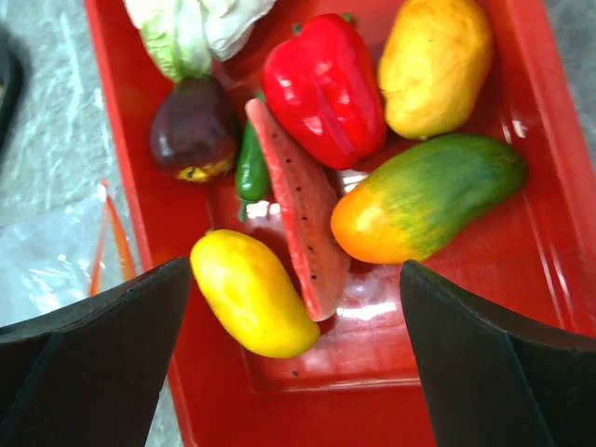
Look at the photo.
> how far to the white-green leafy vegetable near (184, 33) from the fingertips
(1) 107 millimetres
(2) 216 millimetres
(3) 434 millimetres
(2) 216 millimetres
